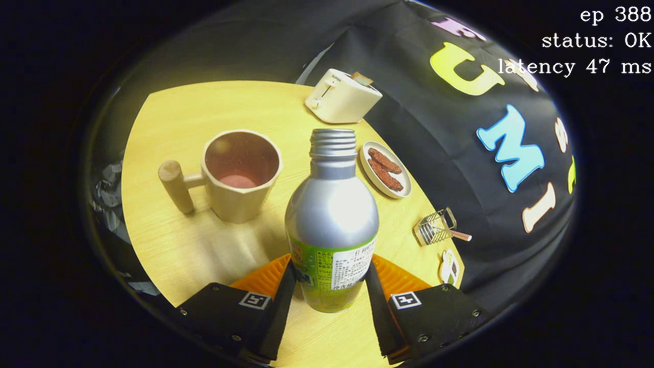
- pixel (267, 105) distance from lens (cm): 40.7
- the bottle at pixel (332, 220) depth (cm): 8.4
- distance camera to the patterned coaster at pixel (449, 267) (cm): 37.3
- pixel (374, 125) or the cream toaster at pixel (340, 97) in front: cream toaster at pixel (340, 97)
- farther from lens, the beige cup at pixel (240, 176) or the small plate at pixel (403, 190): small plate
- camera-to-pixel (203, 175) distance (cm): 12.9
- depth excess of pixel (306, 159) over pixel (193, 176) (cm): 20.7
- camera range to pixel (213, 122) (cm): 28.7
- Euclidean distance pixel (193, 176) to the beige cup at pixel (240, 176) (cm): 8.8
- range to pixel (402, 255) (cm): 31.2
